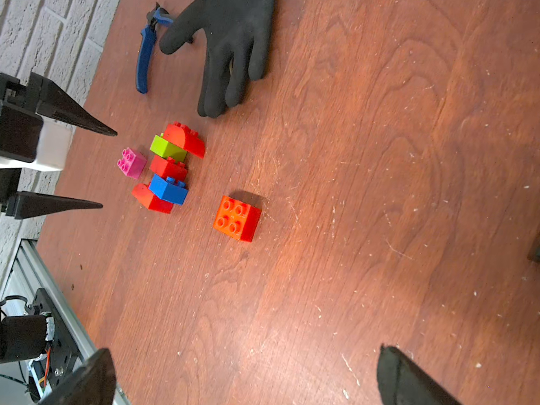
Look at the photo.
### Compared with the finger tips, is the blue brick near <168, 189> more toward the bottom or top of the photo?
top

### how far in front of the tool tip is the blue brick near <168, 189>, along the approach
223 millimeters

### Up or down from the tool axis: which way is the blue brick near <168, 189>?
down

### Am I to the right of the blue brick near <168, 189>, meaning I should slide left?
yep

